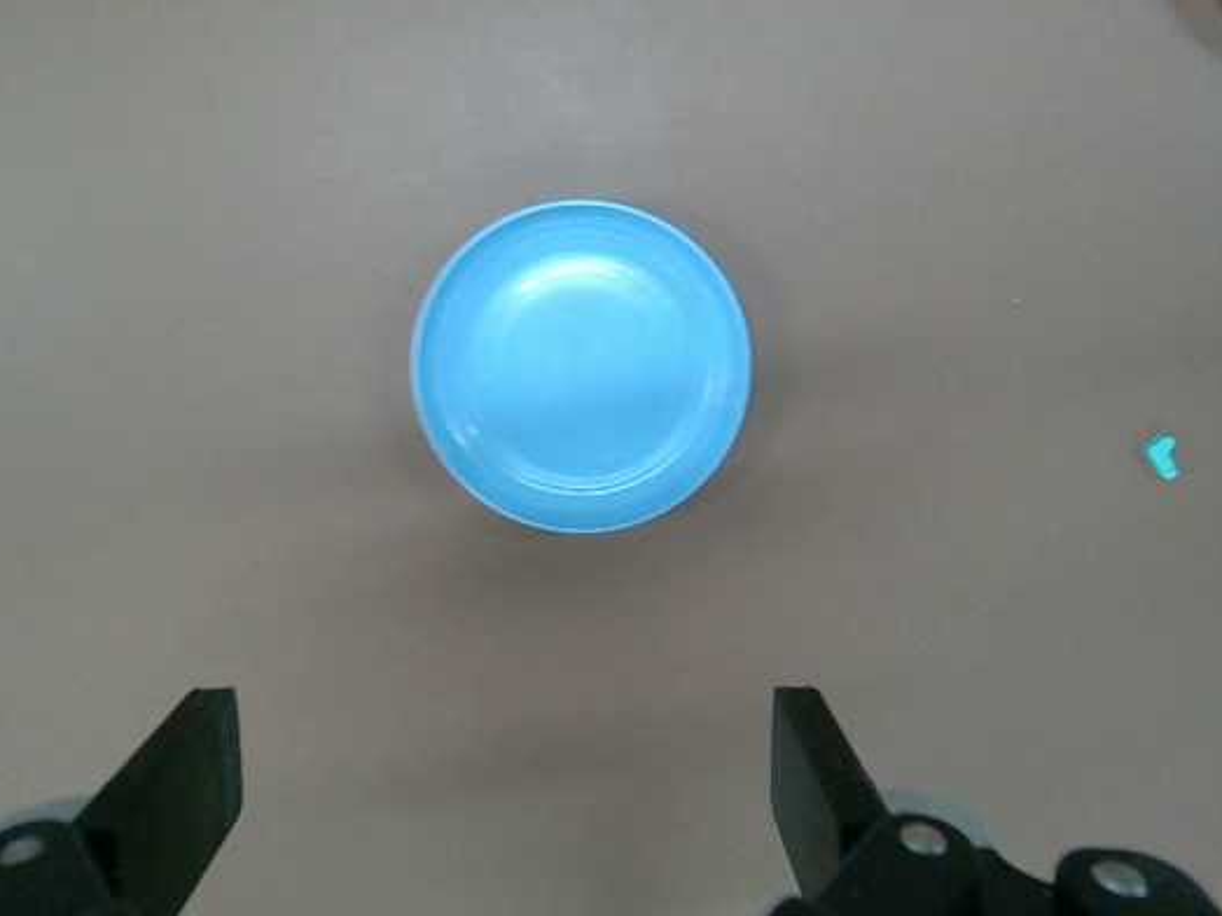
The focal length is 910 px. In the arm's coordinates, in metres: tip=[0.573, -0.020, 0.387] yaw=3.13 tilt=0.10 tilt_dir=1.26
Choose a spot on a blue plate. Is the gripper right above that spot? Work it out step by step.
Blue plate: pixel (582, 368)
Going straight down, the gripper lands at: (567, 351)
Offset right in the picture ≈ 0.009 m
Offset up in the picture ≈ -0.011 m
Picture right, in the arm's axes = (cos(yaw), sin(yaw)) = (cos(3.13), sin(3.13)) = (-1.000, 0.012)
Picture up, in the arm's axes = (-sin(yaw), cos(yaw)) = (-0.012, -1.000)
Move = offset right × picture right + offset up × picture up = 0.009 × (-1.000, 0.012) + (-0.011) × (-0.012, -1.000) = (-0.009, 0.011) m
New position = tip + move = (0.573, -0.020) + (-0.009, 0.011) = (0.564, -0.009) m
Distance to move = √((-0.009)² + 0.011²) = 0.014 m
Lined up (within 0.02 m)? 0.014 < 0.02, so yes
